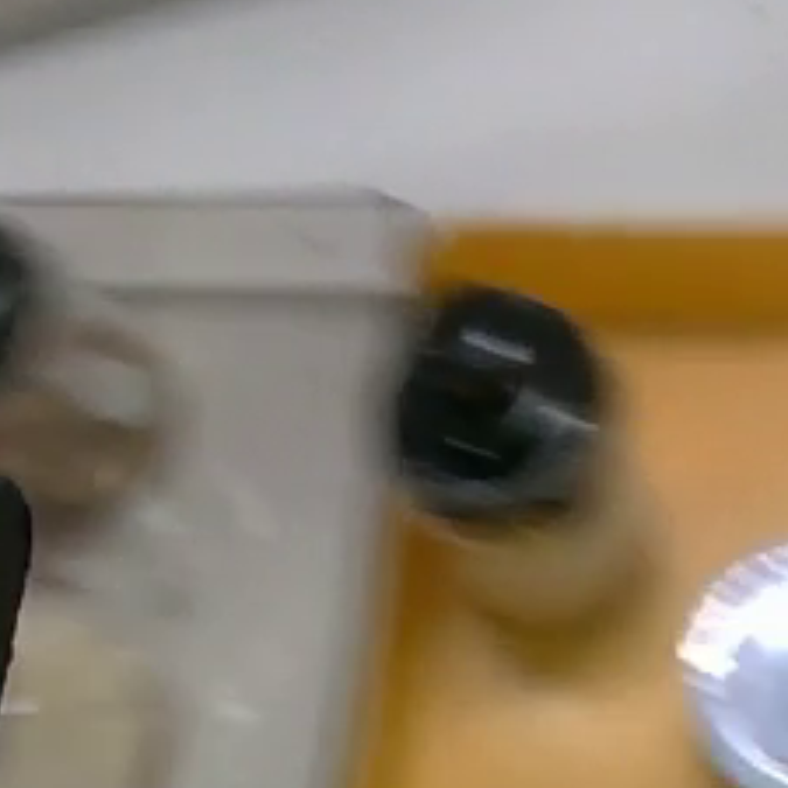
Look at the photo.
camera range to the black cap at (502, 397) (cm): 30.8
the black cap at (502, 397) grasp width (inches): 1.8
